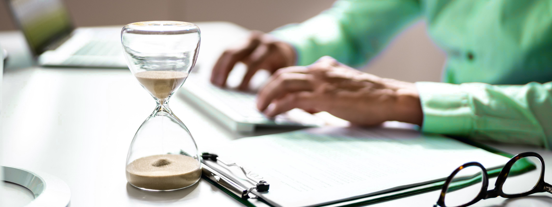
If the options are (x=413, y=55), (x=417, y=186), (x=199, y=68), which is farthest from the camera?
(x=413, y=55)

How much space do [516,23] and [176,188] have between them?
802 millimetres

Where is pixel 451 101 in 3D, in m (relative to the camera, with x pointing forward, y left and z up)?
(0.80, -0.30, 0.00)

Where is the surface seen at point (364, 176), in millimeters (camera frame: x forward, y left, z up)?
(574, -109, -90)

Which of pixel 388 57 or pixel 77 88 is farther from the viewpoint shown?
pixel 388 57

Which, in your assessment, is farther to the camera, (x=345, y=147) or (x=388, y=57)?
(x=388, y=57)

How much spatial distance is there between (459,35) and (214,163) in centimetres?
78

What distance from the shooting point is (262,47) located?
1.19 metres

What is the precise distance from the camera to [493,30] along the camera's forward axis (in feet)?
3.33

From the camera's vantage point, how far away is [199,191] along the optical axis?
0.54 meters

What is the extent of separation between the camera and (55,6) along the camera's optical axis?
152 centimetres

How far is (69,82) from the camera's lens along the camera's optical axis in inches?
40.7

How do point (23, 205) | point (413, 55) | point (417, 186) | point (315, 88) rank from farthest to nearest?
point (413, 55) → point (315, 88) → point (417, 186) → point (23, 205)

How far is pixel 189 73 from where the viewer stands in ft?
1.74

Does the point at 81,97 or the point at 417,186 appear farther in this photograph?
the point at 81,97

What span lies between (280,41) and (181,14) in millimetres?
2069

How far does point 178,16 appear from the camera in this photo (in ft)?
10.2

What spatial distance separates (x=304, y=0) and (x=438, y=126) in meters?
2.50

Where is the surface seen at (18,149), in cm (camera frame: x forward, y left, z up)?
(65, 37, -7)

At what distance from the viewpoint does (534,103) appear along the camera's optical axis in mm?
776

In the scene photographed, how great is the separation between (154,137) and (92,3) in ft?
8.73

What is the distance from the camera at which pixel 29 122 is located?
76 cm

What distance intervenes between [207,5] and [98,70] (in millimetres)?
2048
